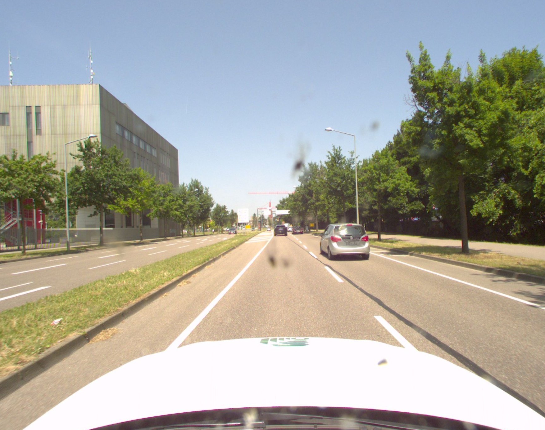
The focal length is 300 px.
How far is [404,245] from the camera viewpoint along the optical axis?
17454 mm

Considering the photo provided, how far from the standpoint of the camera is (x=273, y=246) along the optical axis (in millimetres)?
21624

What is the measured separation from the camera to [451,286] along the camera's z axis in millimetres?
6909

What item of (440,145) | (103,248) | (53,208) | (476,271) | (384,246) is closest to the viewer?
(476,271)

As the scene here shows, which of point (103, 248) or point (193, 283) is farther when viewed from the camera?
point (103, 248)

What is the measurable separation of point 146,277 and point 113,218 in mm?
66819

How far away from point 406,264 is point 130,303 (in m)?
9.24

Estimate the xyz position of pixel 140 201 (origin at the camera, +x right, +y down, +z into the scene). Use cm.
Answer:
(-1725, -161, 3977)

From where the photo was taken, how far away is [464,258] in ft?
35.0

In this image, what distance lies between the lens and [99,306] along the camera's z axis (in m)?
5.09

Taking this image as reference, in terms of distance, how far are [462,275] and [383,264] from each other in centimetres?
291

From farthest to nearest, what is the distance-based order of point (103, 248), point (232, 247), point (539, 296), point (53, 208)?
1. point (103, 248)
2. point (53, 208)
3. point (232, 247)
4. point (539, 296)

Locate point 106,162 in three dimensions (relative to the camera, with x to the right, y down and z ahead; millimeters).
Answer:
(-17554, -5473, 32563)

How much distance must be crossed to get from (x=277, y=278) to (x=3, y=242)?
3193 cm

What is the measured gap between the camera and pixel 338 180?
28992 mm

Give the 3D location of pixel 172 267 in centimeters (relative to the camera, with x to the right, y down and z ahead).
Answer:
(-320, 167, 969)

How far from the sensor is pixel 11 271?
43.6 feet

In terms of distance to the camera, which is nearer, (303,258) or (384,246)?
(303,258)

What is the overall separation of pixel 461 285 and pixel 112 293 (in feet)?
25.7

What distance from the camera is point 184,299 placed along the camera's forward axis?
642 cm

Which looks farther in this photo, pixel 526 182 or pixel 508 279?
pixel 526 182

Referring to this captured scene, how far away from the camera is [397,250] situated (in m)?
15.5

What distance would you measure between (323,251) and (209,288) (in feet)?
28.5
